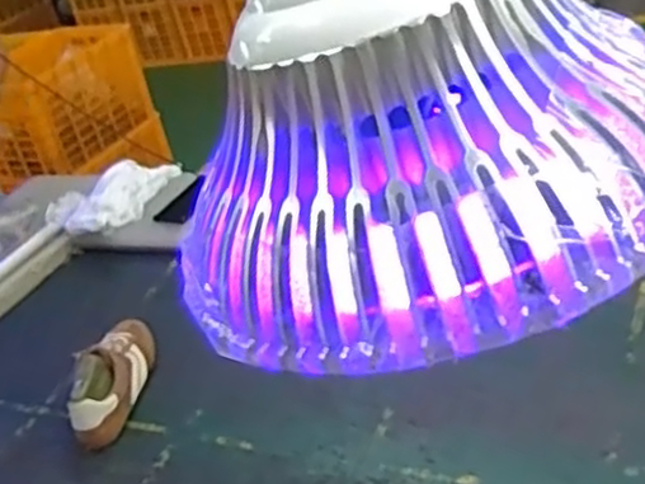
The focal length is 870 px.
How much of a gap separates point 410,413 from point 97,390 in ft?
1.42

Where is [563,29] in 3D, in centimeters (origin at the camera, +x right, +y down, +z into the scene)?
(4.4, -3.9, 16.2)

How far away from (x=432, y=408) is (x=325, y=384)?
0.17 m

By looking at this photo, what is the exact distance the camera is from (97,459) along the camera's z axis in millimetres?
1187

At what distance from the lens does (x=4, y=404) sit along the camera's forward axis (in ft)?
4.31

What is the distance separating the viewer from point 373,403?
3.783 feet

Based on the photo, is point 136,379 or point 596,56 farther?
point 136,379

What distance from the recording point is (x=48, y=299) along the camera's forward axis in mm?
1590

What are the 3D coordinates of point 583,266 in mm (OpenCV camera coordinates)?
(44, 4, 146)

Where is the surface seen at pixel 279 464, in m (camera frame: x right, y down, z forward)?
(-0.054, 0.282, 1.095)

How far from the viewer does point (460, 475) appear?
1.00m

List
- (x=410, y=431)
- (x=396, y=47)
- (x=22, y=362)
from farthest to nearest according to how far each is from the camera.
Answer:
(x=22, y=362) → (x=410, y=431) → (x=396, y=47)

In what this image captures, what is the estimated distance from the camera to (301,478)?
1.06m

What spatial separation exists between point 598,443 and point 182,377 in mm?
599

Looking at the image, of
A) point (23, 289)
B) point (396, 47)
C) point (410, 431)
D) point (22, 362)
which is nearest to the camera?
point (396, 47)

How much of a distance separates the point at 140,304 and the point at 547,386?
28.82 inches

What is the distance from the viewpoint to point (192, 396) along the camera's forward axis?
1.24 m

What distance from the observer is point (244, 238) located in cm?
18.3

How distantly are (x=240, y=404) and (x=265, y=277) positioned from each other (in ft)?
3.46

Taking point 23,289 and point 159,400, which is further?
point 23,289

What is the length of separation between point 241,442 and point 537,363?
1.328 ft

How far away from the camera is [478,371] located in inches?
45.58

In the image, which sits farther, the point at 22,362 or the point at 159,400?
the point at 22,362
